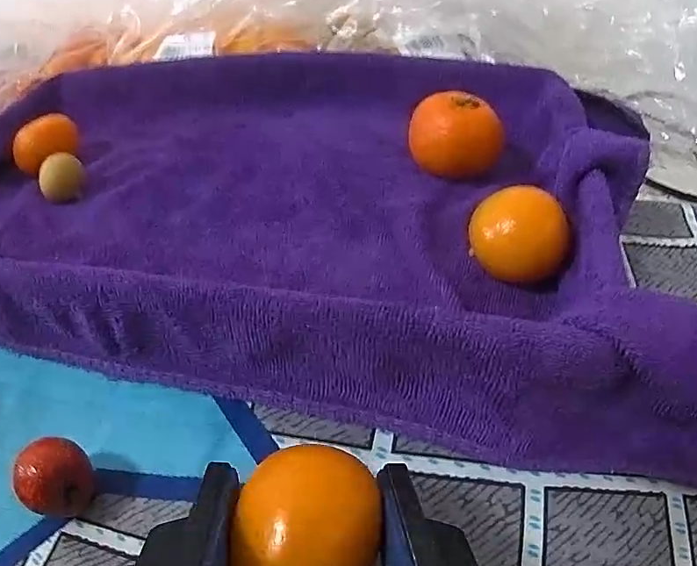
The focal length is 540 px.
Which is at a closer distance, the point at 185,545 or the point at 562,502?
the point at 185,545

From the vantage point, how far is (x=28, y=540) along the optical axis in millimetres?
119

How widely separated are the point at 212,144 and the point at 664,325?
0.236 metres

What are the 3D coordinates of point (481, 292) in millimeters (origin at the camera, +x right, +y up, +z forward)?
(45, -3, 178)

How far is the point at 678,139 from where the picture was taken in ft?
0.929

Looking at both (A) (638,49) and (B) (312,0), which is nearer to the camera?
(A) (638,49)

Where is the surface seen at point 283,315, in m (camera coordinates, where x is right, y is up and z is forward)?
(-0.016, -0.008, 0.134)

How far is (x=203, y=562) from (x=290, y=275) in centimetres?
12.5

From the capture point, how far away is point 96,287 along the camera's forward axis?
0.145 metres

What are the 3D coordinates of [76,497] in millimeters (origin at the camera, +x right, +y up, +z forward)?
(-73, -57, 124)

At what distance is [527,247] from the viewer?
16.6 centimetres

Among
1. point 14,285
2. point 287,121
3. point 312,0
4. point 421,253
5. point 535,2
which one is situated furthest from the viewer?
point 312,0

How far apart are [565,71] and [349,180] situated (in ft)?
0.640

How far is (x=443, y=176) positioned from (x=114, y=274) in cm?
14.8

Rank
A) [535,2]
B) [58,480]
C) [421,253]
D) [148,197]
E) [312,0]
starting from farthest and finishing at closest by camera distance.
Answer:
[312,0], [535,2], [148,197], [421,253], [58,480]

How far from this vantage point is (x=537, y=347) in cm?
12.1

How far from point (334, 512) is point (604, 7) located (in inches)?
14.30

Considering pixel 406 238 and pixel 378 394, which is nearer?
pixel 378 394

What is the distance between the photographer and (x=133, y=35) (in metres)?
0.379

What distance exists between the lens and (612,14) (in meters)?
0.307

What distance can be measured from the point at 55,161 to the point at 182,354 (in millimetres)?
155

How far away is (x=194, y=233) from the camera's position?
8.48 inches

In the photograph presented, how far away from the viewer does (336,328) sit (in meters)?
0.132
